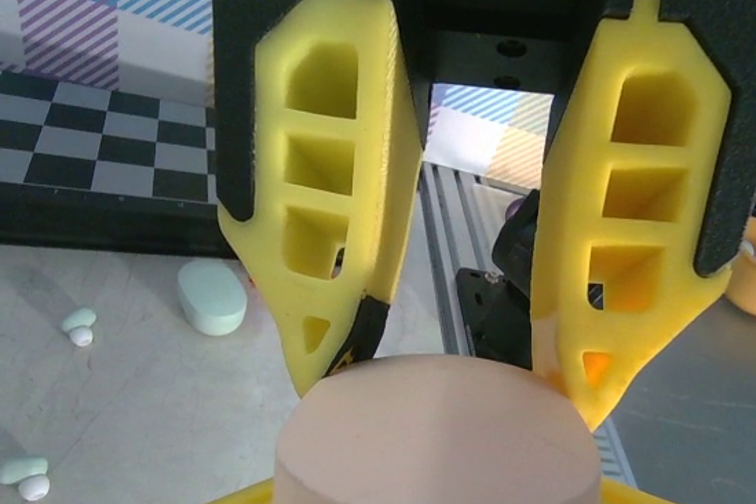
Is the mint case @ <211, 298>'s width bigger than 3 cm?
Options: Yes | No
Yes

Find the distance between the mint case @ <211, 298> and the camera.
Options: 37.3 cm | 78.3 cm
37.3 cm

